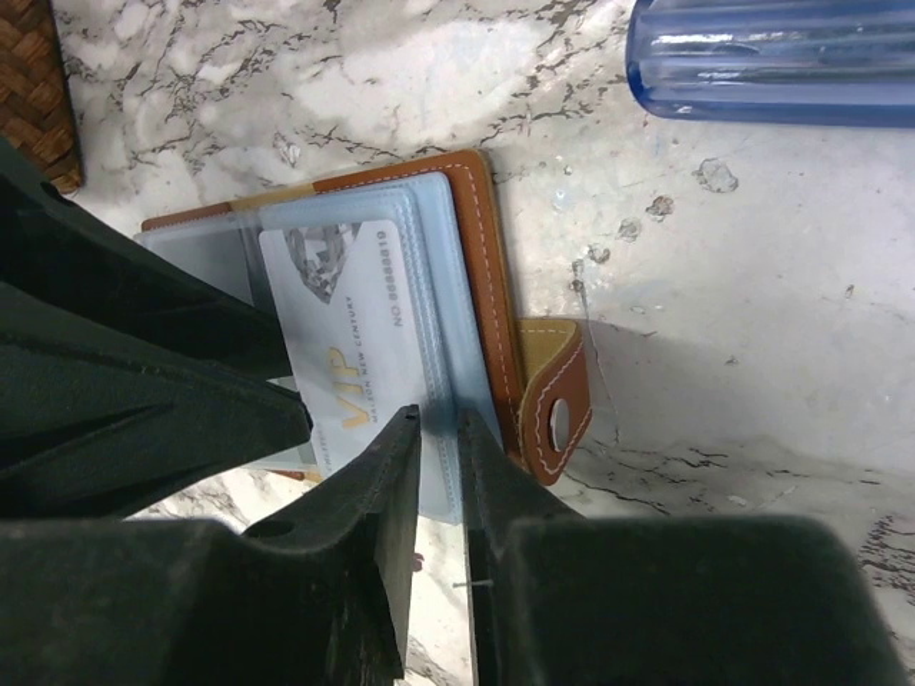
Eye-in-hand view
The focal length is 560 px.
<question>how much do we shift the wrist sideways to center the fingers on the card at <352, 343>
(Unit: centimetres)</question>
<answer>Left by 2.5 cm.</answer>
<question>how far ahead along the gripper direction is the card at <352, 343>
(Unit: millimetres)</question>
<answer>22 mm.</answer>
